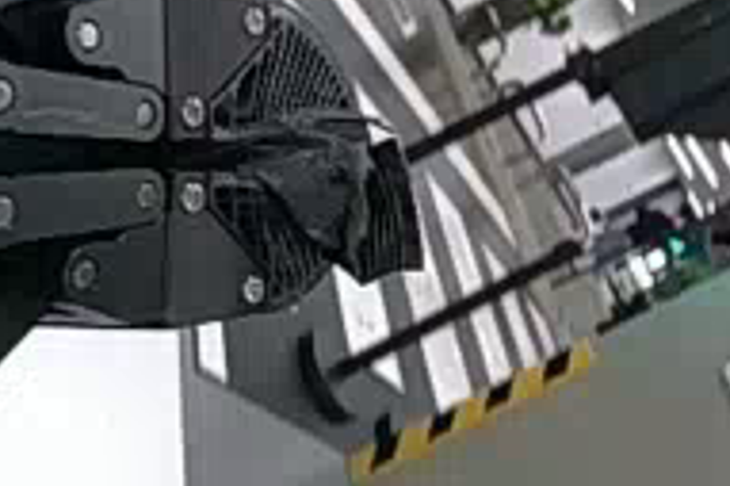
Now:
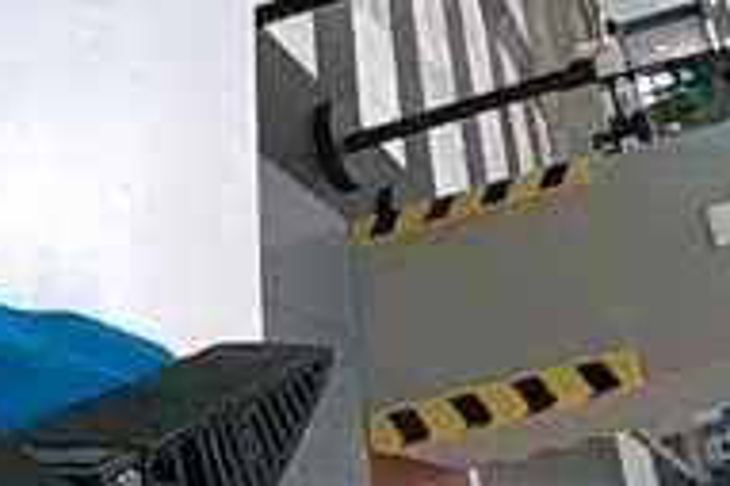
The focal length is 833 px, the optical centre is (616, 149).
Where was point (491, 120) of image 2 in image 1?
[485, 320]
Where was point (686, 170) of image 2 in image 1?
[691, 331]
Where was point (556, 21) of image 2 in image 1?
[538, 218]
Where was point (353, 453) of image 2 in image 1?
out of view
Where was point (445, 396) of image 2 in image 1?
out of view
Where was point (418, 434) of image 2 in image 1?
out of view
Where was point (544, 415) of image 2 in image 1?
out of view
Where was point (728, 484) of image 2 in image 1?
out of view
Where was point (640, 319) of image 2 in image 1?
out of view
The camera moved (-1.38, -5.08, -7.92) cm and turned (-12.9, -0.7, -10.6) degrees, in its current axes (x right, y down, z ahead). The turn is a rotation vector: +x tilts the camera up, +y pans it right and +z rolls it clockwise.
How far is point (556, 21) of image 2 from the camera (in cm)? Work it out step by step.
In image 1: (538, 218)
Lens distortion: small
Without the rotation = (538, 218) rotated by (12.9, 0.7, 10.6) degrees = (554, 16)
Shift in y = 16 - 21 = -5 px, too small to triangulate
Depth by eye ≈ 846.1 cm
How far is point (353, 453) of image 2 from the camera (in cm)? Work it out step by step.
In image 1: out of view, so can't triangulate
Depth by eye ≈ 225.0 cm
